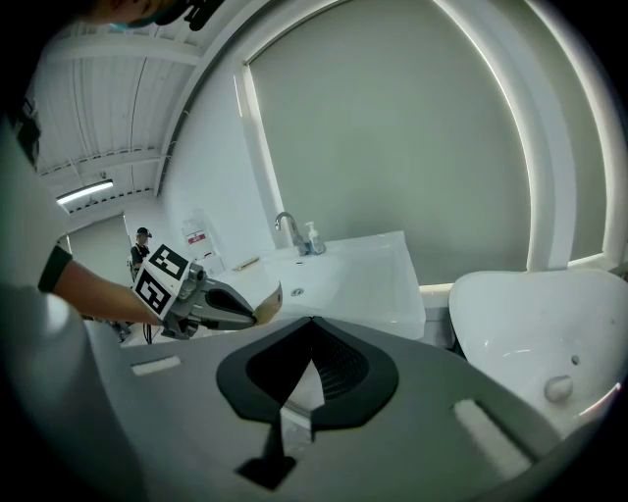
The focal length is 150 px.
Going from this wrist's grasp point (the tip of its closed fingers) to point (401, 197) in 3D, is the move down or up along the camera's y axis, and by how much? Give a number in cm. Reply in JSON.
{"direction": "up", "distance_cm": 30.5}

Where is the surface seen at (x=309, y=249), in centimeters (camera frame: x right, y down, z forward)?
(-2.7, 1.4, 77.5)

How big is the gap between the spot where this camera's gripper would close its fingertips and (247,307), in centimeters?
17.8

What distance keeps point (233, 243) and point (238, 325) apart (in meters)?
1.24

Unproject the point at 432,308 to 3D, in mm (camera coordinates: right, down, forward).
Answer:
(599, 314, 611)

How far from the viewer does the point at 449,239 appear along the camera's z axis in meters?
0.61

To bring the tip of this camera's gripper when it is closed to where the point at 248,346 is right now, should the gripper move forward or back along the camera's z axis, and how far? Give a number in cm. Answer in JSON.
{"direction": "back", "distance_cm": 4.8}

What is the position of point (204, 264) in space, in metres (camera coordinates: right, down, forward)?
(-1.190, 0.189, 1.392)

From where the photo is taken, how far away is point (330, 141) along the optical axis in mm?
747

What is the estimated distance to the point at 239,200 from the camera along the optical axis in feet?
3.36

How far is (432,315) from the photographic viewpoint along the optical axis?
620 millimetres

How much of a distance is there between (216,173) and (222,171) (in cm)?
11.1

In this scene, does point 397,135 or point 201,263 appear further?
point 201,263

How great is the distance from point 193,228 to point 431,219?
2024 millimetres

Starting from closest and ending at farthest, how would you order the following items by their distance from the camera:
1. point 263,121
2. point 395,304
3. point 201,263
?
point 395,304 → point 263,121 → point 201,263

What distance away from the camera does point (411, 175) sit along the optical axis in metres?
0.62

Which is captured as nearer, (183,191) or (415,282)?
(415,282)

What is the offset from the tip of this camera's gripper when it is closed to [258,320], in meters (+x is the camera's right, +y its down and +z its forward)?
(-0.086, 0.069, 0.117)

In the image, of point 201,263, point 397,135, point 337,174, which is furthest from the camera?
point 201,263

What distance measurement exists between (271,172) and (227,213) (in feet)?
1.77

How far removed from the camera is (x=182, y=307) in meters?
0.16

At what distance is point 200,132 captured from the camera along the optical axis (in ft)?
3.48

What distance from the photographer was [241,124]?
792mm

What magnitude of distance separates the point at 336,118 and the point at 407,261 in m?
0.83

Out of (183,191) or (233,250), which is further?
(183,191)

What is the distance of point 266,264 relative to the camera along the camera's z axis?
0.93 meters

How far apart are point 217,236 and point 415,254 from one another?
171.7 cm
